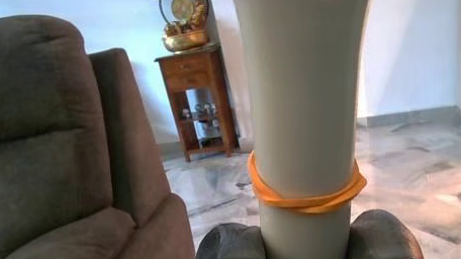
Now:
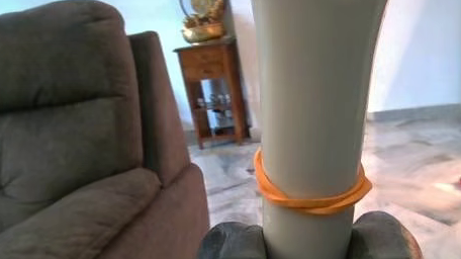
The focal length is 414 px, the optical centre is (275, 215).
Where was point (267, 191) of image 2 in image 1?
moved
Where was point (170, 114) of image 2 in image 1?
[144, 142]
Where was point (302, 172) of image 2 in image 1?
moved
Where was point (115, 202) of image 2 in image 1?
[78, 256]
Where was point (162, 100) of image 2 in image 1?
[132, 127]
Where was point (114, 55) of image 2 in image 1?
[71, 80]
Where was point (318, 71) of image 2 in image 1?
moved
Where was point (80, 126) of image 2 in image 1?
[34, 166]
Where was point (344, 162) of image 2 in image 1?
on the gripper
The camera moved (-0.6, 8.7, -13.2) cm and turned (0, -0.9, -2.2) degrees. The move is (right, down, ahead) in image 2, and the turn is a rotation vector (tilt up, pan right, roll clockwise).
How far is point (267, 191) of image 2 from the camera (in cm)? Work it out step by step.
Same point in image 1: it moved, so can't triangulate
Depth ≈ 8.3 cm
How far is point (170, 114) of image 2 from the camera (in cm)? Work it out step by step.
Same point in image 1: (144, 142)
Lens distortion: small
With the camera's turn undone = (144, 142) rotated by (0, 0.9, 2.2) degrees = (154, 138)
Shift in y = 138 - 114 = 24 px
Pixels from centre = 138 - 215 = -77 px
Depth = (focal length · move down - pixels from centre · move ahead) / shift = (414 · 8.7 - (-77) · (-13.2)) / 24 = (3601.8 - 1016.4) / 24 = 2585.4 / 24 = 107.7 cm
